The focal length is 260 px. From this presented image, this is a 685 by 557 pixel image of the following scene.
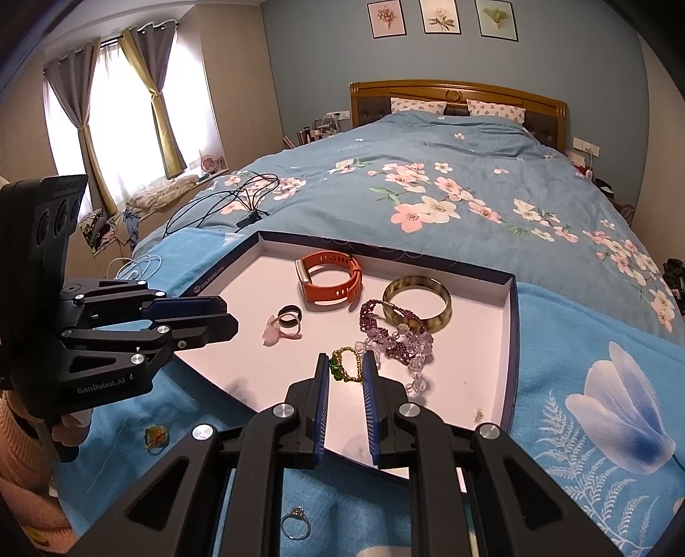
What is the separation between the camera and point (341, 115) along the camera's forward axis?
6.738 feet

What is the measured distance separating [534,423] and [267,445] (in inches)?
6.84

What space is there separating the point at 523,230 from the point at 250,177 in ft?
3.31

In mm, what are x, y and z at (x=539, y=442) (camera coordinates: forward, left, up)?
(120, -132, -98)

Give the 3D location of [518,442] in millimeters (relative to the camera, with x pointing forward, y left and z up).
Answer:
(125, -115, -96)

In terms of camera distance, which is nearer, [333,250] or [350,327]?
[350,327]

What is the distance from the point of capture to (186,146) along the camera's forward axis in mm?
1913

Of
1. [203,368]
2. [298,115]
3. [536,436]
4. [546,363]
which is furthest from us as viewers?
[298,115]

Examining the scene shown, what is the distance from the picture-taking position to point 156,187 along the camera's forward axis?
170.3cm

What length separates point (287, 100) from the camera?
2.17m

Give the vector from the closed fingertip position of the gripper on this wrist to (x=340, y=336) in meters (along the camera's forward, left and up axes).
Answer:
(0.085, 0.004, 0.004)

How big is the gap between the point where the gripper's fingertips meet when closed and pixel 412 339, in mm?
83

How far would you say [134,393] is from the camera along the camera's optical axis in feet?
0.28

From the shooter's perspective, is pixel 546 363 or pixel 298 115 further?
pixel 298 115

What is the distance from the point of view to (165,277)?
32.7 centimetres

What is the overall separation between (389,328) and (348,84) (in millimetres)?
2513

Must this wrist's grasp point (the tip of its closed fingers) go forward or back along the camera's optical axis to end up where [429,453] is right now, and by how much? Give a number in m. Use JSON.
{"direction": "back", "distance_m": 0.069}

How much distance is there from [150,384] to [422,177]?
723 millimetres

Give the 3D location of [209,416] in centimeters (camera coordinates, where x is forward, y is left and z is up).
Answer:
(16.8, 10.4, -9.2)

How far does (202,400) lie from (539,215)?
0.80 meters

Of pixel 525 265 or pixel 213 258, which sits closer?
pixel 213 258

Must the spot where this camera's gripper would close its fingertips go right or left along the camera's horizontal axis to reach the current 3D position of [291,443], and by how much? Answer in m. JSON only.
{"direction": "left", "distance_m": 0.017}

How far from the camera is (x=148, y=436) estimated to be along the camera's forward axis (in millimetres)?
147

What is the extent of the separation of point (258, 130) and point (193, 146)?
2.268 feet

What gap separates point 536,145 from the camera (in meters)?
1.11

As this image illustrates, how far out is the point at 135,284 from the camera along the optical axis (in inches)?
5.87

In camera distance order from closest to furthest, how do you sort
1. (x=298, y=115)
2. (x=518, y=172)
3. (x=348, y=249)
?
(x=348, y=249), (x=518, y=172), (x=298, y=115)
